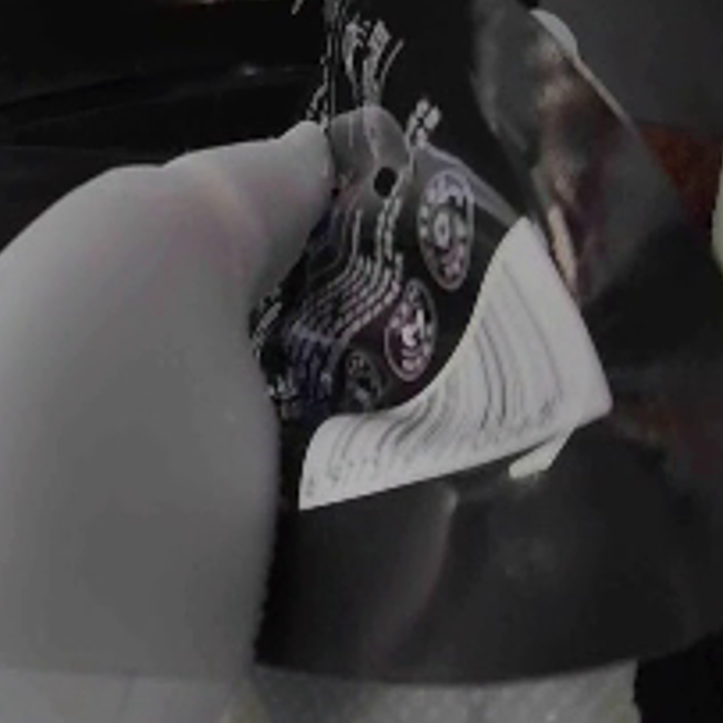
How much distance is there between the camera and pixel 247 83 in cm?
119.5

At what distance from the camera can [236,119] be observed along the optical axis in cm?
113.9

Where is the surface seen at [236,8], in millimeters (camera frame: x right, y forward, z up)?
(-291, 1080, 729)

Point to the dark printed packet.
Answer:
(464, 386)

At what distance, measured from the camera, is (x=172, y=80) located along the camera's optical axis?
122.8 centimetres

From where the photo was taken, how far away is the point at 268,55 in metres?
1.170

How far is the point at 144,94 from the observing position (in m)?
1.220

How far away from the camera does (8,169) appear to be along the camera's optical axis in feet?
3.856

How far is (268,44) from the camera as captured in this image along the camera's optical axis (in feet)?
3.779

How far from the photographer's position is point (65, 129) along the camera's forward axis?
4.043ft
